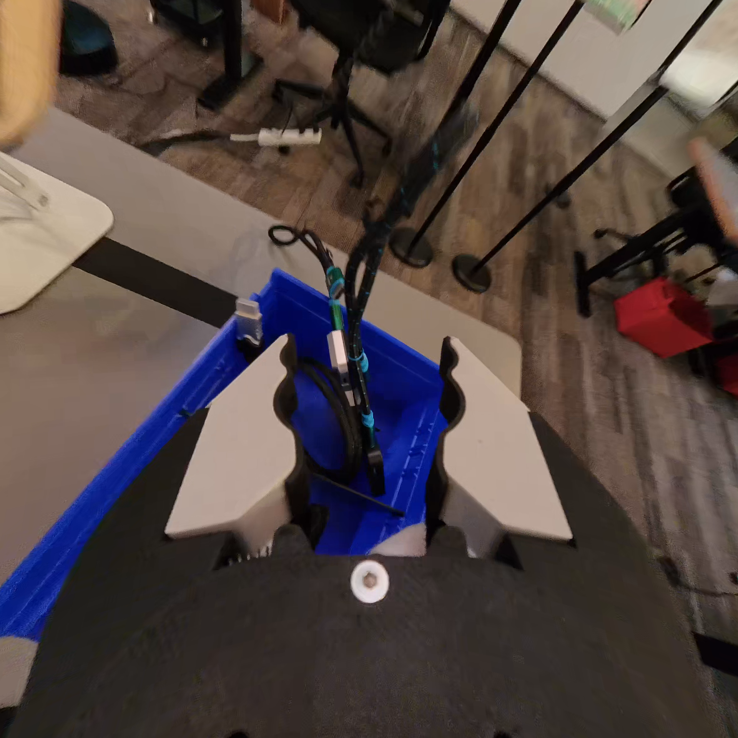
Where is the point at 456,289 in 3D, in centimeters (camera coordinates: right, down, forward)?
(45.2, -41.5, 160.9)

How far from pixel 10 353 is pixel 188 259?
0.179 metres

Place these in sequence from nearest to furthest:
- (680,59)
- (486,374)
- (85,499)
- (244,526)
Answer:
(244,526), (486,374), (85,499), (680,59)

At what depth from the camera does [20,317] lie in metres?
0.285

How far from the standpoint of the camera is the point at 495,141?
2376mm

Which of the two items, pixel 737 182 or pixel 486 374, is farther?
pixel 737 182

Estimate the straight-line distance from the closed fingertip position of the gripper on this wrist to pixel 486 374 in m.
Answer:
0.063

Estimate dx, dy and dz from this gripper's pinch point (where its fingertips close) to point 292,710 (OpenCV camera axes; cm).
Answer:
(-1.0, 5.7, -11.5)

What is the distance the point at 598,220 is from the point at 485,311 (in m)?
1.786

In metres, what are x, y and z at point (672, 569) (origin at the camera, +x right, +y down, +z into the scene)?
(1.397, 0.922, 1.427)

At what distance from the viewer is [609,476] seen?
4.924ft

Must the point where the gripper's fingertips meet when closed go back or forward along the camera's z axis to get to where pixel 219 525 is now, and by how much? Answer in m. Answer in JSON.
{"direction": "back", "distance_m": 0.091}

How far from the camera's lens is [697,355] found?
222.4 centimetres

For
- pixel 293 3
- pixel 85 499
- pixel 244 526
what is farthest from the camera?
pixel 293 3

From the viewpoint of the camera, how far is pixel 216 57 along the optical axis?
5.224 feet

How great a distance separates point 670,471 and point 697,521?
0.259m

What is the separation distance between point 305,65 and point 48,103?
7.728ft

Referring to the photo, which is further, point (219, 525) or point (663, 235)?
point (663, 235)

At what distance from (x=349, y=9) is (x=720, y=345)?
3.037 meters

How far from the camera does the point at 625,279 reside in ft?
7.594

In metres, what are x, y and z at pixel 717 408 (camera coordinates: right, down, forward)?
(2.357, 0.264, 2.094)

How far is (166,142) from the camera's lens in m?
1.294

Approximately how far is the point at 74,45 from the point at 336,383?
1961 millimetres

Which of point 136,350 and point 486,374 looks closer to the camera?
point 486,374

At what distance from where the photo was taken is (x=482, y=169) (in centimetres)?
215.4

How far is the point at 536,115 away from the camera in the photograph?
9.371 ft

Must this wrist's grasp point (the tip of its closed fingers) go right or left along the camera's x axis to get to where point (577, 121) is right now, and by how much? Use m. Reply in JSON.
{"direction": "right", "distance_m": 2.136}
